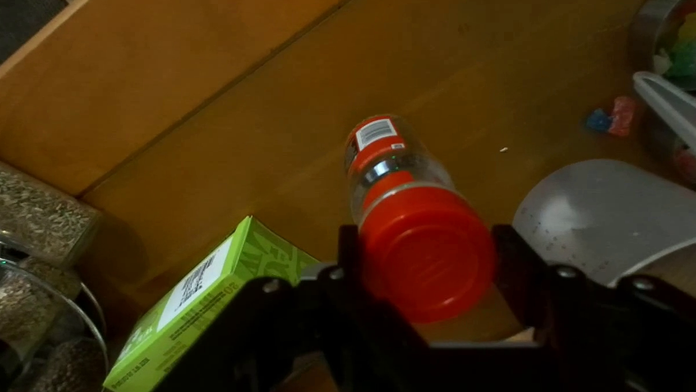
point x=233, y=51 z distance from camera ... 26.2 centimetres.
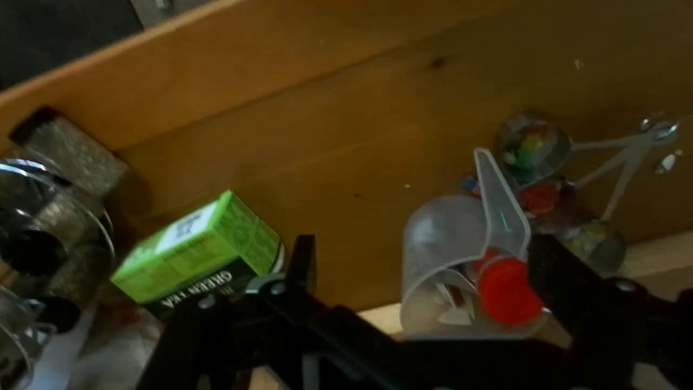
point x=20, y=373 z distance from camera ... 31.7 centimetres.
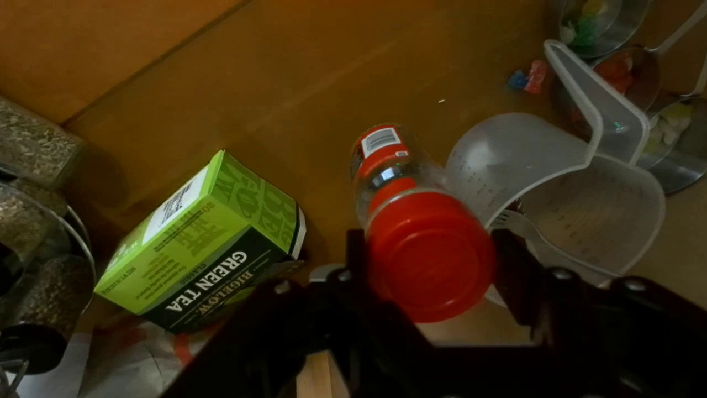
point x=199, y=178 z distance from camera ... 32.1 centimetres.
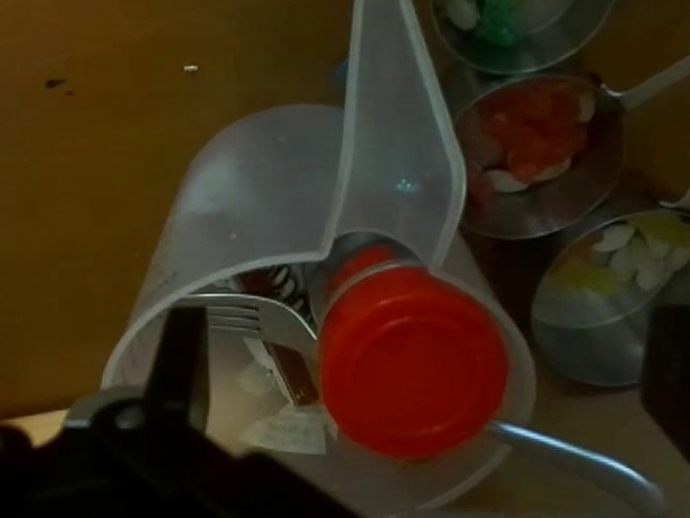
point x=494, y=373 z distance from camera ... 23.3 centimetres.
